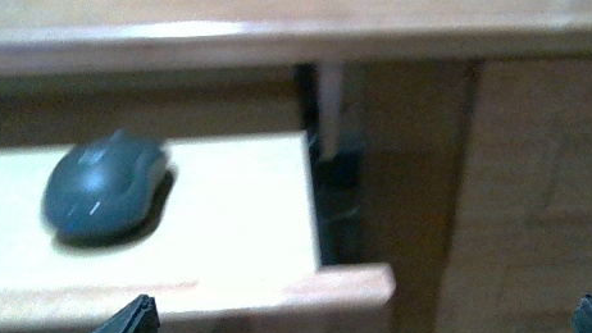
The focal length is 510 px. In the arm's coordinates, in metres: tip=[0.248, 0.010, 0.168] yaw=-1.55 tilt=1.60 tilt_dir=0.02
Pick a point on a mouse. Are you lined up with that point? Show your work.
Mouse: pixel (101, 187)
Going straight down, the gripper lands: below the picture
Offset right in the picture ≈ -0.119 m
Offset up in the picture ≈ 0.152 m
Picture right, in the arm's axes = (cos(yaw), sin(yaw)) = (cos(-1.55), sin(-1.55)) = (0.021, -1.000)
Picture up, in the arm's axes = (-sin(yaw), cos(yaw)) = (1.000, 0.021)
Move = offset right × picture right + offset up × picture up = -0.119 × (0.021, -1.000) + 0.152 × (1.000, 0.021) = (0.150, 0.122) m
Goal = tip + move = (0.248, 0.010) + (0.150, 0.122) = (0.398, 0.132) m
Distance to move = √(0.150² + 0.122²) = 0.193 m
Lined up (within 0.02 m)? 0.193 ≥ 0.02, so no
